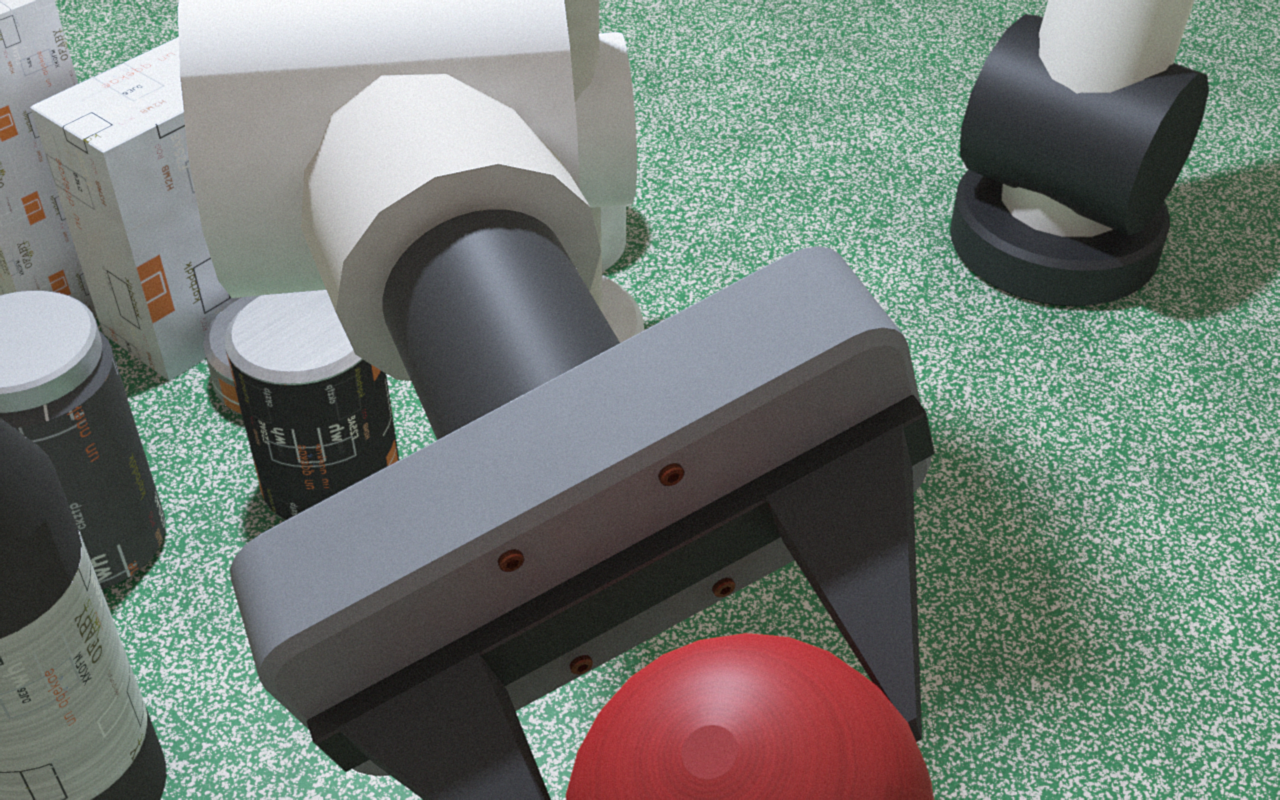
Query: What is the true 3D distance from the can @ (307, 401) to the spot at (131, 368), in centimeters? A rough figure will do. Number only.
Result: 21
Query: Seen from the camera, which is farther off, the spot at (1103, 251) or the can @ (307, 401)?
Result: spot at (1103, 251)
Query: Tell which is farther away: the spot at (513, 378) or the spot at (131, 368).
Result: spot at (131, 368)
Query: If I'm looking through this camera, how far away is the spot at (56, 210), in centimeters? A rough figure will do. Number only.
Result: 83
